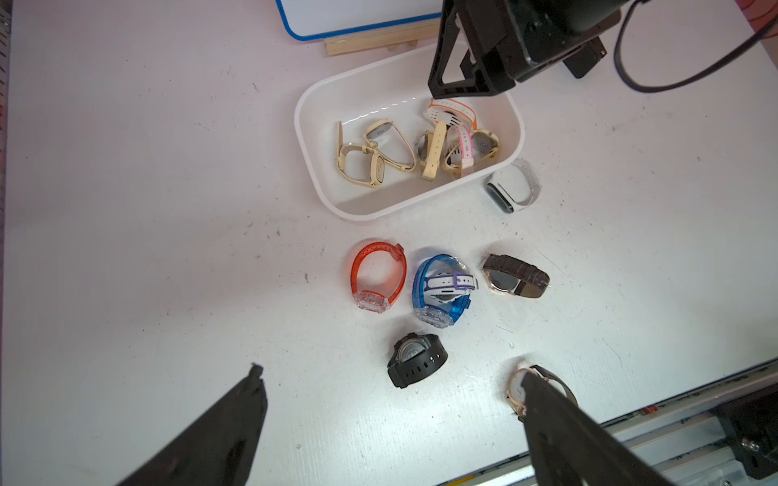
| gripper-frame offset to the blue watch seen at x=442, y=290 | right: 0.059 m, down: 0.097 m, forward: 0.183 m |
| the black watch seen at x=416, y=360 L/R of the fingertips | right |
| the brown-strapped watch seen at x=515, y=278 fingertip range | 0.237 m |
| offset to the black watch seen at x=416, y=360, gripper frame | right: 0.025 m, down: 0.122 m, forward: 0.117 m |
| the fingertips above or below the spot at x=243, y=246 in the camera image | below |
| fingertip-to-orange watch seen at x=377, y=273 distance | 0.233 m |
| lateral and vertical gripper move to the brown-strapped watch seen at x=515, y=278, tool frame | right: 0.134 m, down: 0.078 m |
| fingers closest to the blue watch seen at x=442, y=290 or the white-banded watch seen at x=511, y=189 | the blue watch |
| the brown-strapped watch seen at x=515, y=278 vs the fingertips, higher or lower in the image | higher |
